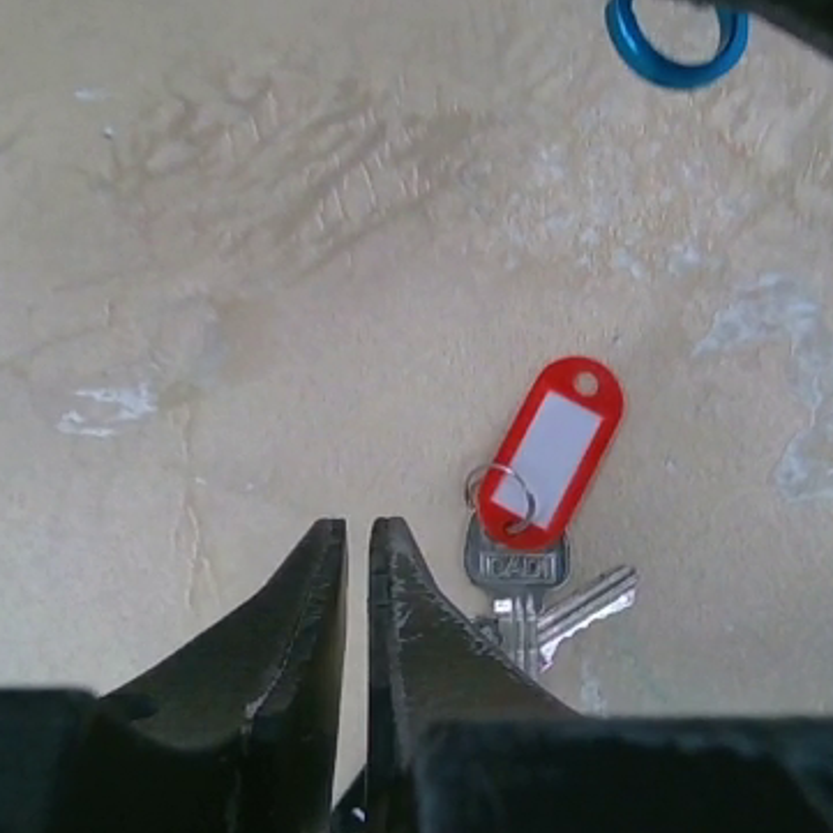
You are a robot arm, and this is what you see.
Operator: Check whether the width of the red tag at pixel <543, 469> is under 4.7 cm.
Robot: yes
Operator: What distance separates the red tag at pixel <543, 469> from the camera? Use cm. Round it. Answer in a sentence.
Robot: The depth of the red tag at pixel <543, 469> is 21 cm.
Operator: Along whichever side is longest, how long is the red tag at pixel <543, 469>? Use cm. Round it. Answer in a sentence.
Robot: Based on the photo, the length of the red tag at pixel <543, 469> is estimated at 5 cm.
